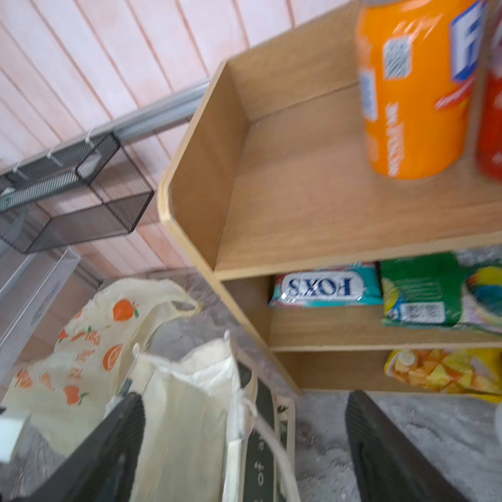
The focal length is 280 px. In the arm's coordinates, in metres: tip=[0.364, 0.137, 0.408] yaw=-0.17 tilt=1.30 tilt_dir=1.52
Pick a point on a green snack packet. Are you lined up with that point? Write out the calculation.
Green snack packet: pixel (461, 291)
Where the gripper would land if it went straight down: (299, 455)
Gap right in the picture ≈ 0.151 m
Gap up in the picture ≈ 0.131 m
Picture right, in the arm's axes = (cos(yaw), sin(yaw)) = (cos(-0.17), sin(-0.17)) = (0.986, -0.169)
Picture up, in the arm's axes = (-sin(yaw), cos(yaw)) = (0.169, 0.986)
Move = gap right · picture right + gap up · picture up = 0.151 · (0.986, -0.169) + 0.131 · (0.169, 0.986) = (0.171, 0.104) m
Target = tip + move = (0.364, 0.137) + (0.171, 0.104) = (0.535, 0.241) m
Distance to move = √(0.171² + 0.104²) = 0.200 m
Lined up (within 0.02 m)? 0.200 ≥ 0.02, so no
